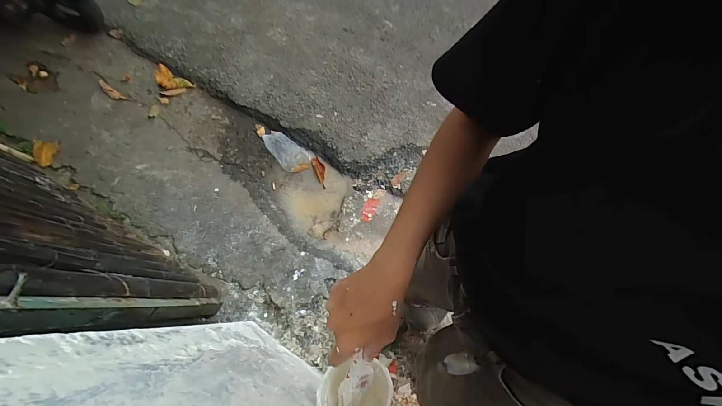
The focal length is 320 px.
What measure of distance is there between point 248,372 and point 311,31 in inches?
62.83

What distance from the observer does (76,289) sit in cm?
56.0

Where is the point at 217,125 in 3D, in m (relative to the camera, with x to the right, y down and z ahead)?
(-0.686, -0.368, 1.508)

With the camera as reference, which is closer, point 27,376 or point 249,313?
point 27,376

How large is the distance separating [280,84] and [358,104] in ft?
1.310

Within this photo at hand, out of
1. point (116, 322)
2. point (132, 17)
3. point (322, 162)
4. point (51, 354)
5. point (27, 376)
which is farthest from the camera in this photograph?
point (132, 17)

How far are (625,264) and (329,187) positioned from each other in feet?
3.862

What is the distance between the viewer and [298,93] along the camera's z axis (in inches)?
60.87

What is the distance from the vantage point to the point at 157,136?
1.481m

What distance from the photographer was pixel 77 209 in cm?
100.5

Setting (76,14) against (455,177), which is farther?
(76,14)

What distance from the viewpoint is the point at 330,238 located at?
1.349 m

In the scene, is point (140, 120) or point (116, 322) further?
point (140, 120)

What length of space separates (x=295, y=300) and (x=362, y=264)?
0.301 meters

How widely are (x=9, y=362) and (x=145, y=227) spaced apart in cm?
113.6

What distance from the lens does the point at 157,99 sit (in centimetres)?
153.2

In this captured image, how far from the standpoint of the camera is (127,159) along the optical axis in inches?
55.76

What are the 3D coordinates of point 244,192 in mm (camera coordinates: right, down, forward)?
(-518, -47, 1400)

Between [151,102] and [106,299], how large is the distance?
4.044ft

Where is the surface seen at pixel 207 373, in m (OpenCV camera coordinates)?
(-0.259, 0.287, 0.533)

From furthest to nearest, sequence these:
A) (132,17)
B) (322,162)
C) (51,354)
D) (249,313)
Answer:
(132,17) → (322,162) → (249,313) → (51,354)

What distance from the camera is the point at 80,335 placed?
0.399m

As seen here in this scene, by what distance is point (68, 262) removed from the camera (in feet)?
2.047
